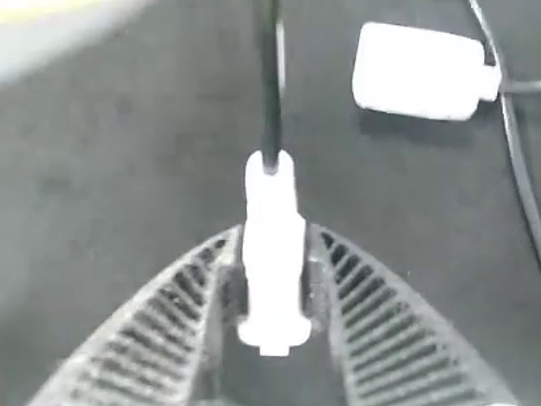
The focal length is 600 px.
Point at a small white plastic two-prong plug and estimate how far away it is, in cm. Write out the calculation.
Location: (275, 327)
Opposite edges: (242, 253), (304, 253)
Size in the image = 304 - 242 = 62 px
Real size ≈ 1.3 cm
Distance from the camera = focal length * real size / size in the image = 600 * 1.3 / 62 = 12.6 cm
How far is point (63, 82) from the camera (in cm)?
27.0
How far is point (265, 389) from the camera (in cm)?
24.0
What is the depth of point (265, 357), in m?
0.242
